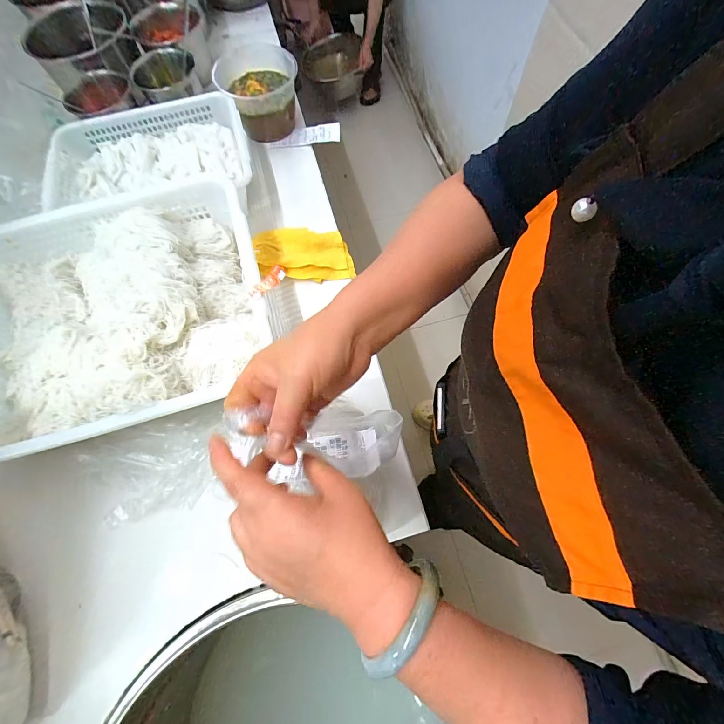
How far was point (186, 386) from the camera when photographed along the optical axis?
1.546 feet

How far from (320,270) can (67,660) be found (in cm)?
67.4

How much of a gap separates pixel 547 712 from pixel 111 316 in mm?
585

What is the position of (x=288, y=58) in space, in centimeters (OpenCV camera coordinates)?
(-15.0, -61.9, 69.0)

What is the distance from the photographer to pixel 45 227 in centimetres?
54.3

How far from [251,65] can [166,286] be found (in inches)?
24.14

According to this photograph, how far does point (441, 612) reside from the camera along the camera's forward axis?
0.212 meters

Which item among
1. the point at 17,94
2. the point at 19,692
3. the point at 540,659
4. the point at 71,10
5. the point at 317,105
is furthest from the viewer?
the point at 317,105

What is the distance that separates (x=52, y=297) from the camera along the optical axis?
1.827 feet

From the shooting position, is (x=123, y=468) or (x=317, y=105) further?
(x=317, y=105)

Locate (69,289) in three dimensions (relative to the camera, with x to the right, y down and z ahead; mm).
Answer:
(-493, -123, 571)

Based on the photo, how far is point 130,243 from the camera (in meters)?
0.526

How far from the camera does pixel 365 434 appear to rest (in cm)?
36.7

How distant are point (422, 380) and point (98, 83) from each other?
47.16 inches

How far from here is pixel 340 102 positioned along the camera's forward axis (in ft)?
6.750

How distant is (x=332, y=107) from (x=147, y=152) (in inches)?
74.54

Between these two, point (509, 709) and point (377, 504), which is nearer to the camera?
point (509, 709)

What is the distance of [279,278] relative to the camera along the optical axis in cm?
47.0

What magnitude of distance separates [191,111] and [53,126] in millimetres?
259

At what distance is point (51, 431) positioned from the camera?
1.396ft

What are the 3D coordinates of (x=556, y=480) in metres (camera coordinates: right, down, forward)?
(0.115, 0.070, 0.201)

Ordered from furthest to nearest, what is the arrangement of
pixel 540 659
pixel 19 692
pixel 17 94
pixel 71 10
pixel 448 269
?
1. pixel 71 10
2. pixel 17 94
3. pixel 19 692
4. pixel 448 269
5. pixel 540 659
